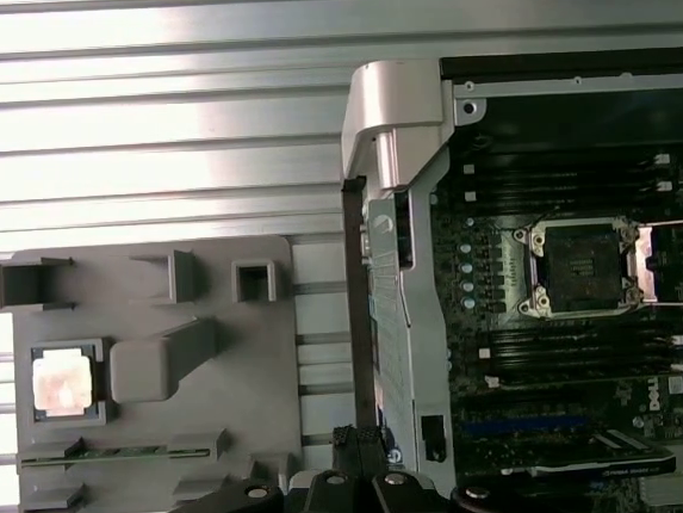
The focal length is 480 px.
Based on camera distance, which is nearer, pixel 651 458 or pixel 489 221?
pixel 651 458

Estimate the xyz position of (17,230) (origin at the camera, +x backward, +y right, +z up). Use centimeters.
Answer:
(-36.7, -25.9, 2.1)

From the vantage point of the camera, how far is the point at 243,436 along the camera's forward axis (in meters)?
0.363

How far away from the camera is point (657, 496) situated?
1.170 feet

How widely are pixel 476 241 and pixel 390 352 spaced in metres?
0.136

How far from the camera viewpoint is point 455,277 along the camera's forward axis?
360 mm

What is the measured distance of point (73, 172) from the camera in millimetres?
370

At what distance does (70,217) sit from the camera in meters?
0.369

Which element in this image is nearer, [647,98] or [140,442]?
[647,98]

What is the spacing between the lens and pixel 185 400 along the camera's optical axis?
1.186 feet

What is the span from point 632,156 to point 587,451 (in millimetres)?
222

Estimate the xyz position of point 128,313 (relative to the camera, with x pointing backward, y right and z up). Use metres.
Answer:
(-0.362, -0.166, -0.044)

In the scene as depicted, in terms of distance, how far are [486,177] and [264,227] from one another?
0.579 feet

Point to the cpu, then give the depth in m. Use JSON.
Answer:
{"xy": [62, 385], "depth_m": 0.342}

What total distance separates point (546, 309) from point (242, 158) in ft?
0.866

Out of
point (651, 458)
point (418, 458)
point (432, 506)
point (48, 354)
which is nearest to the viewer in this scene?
point (432, 506)

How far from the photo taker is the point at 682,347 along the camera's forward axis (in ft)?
1.173

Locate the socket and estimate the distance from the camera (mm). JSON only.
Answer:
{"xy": [582, 267], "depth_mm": 365}

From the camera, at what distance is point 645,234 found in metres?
0.359
